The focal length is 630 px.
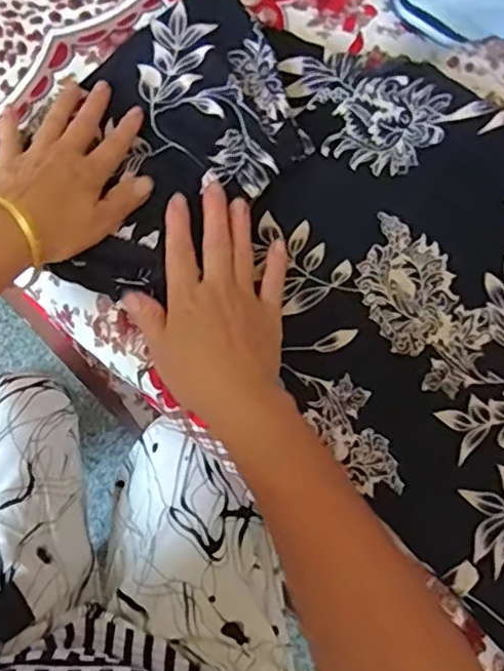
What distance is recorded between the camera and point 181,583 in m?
0.456

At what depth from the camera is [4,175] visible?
1.334ft

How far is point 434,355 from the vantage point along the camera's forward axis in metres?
0.457

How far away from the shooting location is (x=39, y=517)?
45.6 centimetres

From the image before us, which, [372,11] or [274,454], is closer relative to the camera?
[274,454]

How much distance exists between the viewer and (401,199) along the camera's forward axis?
487mm

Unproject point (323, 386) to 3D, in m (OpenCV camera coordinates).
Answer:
(0.046, 0.035, 0.432)

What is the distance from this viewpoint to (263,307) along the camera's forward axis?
0.421m

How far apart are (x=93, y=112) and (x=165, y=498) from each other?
0.961 feet

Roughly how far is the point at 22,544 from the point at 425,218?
381mm

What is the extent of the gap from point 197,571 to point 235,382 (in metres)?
0.174

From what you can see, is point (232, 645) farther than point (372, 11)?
No

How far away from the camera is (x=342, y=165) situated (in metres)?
0.488

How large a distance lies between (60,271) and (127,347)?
0.071 meters

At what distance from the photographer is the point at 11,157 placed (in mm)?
416

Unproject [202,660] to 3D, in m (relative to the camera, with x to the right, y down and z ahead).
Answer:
(-0.035, 0.226, 0.433)

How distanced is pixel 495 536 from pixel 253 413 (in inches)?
7.40

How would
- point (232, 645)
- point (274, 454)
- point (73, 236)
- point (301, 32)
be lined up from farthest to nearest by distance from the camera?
point (301, 32) → point (232, 645) → point (73, 236) → point (274, 454)

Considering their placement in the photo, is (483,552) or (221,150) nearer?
(483,552)

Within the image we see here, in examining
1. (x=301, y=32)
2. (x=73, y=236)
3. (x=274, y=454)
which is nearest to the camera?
(x=274, y=454)

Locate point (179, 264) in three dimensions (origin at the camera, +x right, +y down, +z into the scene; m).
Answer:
(-0.049, -0.047, 0.415)

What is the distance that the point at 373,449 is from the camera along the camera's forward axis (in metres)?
0.416

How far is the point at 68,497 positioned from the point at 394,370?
0.266 metres
